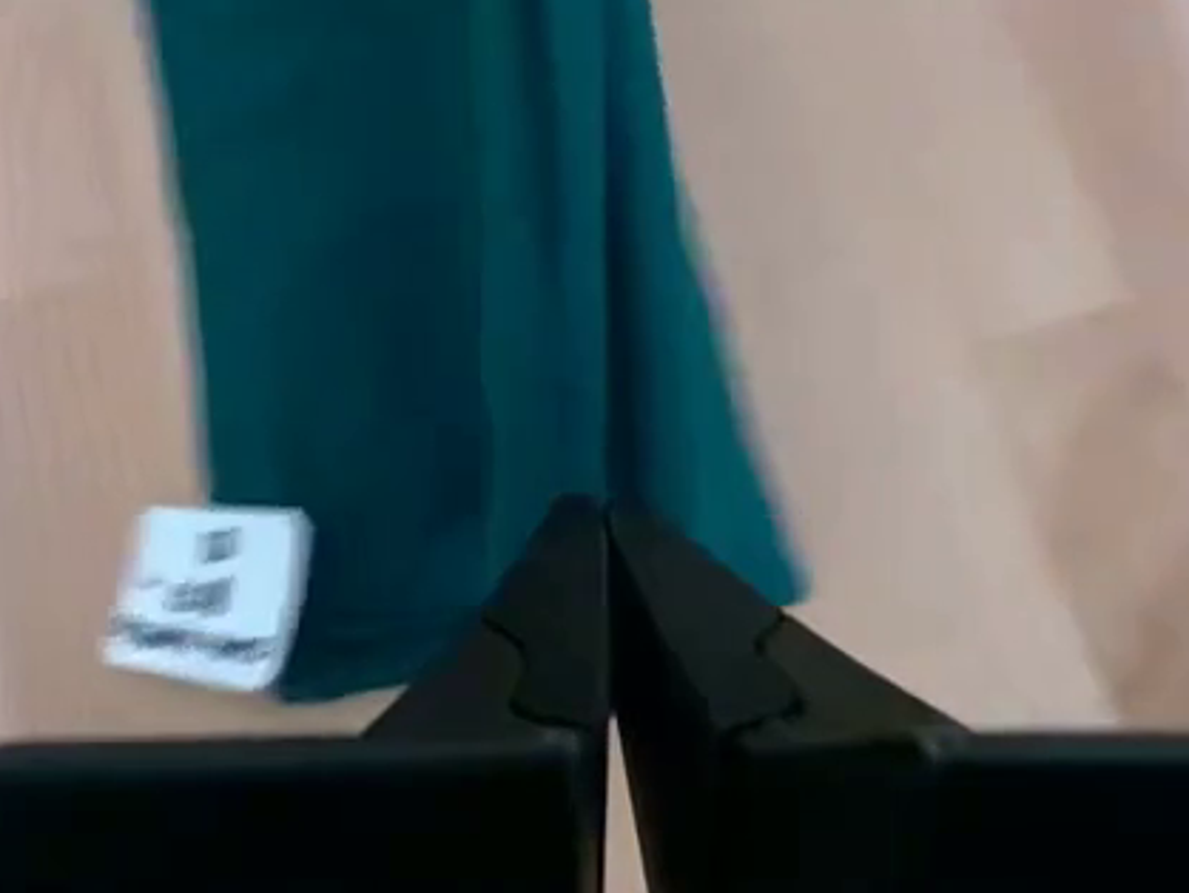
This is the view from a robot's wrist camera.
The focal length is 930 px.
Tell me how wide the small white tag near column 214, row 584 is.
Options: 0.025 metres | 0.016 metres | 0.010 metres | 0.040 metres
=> 0.040 metres
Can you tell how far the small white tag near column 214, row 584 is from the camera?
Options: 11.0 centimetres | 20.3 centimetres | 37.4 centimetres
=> 20.3 centimetres
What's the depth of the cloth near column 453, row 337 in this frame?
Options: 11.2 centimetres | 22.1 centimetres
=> 22.1 centimetres
